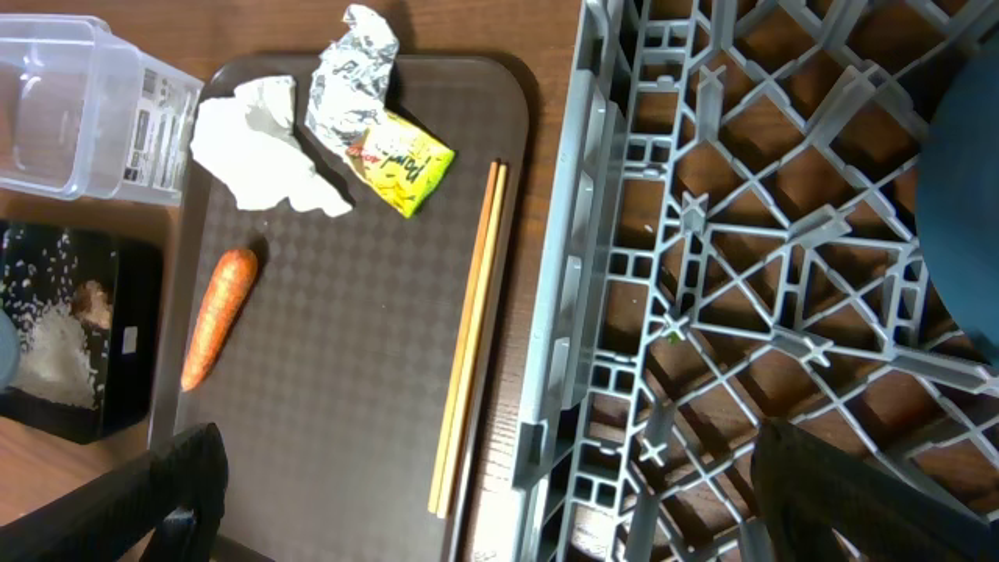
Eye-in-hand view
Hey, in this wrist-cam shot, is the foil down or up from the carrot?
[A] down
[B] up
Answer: [B] up
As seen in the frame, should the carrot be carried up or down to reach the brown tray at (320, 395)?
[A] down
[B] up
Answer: [A] down
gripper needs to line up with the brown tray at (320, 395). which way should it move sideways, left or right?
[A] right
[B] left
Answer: [B] left
